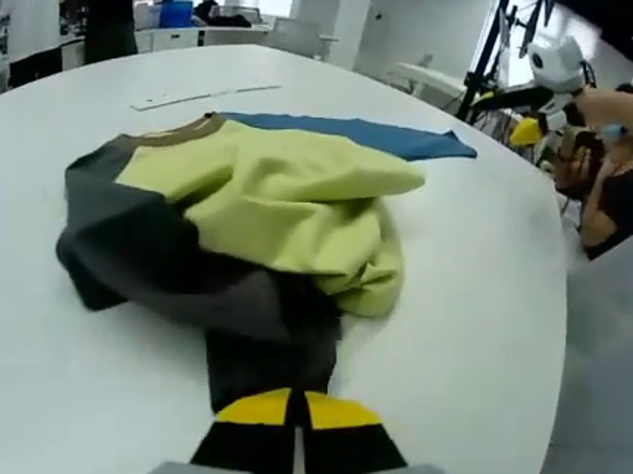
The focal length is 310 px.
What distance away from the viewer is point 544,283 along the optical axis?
0.264 metres

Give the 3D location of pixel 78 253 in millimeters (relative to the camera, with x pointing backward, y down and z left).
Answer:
(-129, 6, 126)

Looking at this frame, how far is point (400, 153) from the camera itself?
393 mm

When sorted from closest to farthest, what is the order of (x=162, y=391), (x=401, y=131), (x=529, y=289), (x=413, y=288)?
1. (x=162, y=391)
2. (x=413, y=288)
3. (x=529, y=289)
4. (x=401, y=131)

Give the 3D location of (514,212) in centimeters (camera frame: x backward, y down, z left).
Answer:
(-37.6, -4.1, -28.3)

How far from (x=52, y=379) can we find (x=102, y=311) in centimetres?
5.1

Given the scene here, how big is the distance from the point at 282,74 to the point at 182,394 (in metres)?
0.710

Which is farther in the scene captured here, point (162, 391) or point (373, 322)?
point (373, 322)

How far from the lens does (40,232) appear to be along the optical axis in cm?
16.8

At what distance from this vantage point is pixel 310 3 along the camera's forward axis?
11.811 feet

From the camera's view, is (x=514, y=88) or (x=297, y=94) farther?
(x=297, y=94)

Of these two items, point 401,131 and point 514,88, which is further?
point 401,131

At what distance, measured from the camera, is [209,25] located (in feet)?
6.931

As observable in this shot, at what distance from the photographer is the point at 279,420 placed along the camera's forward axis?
0.279 feet

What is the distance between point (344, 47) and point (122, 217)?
473.4cm

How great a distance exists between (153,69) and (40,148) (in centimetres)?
42.4

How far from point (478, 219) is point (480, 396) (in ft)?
0.723

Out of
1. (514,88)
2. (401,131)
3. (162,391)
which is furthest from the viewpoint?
(401,131)

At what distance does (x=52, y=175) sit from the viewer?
0.221m

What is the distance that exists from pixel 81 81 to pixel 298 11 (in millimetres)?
4486

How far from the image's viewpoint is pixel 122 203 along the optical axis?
0.153 m

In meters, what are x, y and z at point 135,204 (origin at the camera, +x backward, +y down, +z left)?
(-0.151, -0.020, 0.100)

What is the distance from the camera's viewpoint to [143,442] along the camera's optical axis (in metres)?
0.099
